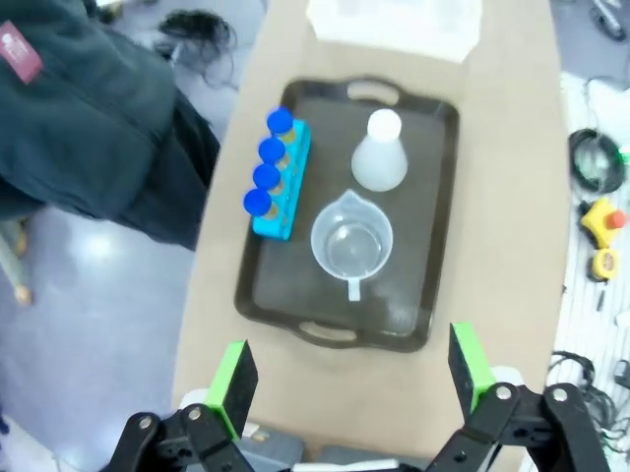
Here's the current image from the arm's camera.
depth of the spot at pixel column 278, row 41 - 60 centimetres.
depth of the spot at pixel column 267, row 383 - 52 centimetres.
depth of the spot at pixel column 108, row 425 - 145 centimetres.
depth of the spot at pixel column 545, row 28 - 54 centimetres.
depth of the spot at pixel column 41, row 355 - 156 centimetres.
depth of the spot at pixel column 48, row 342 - 156 centimetres.
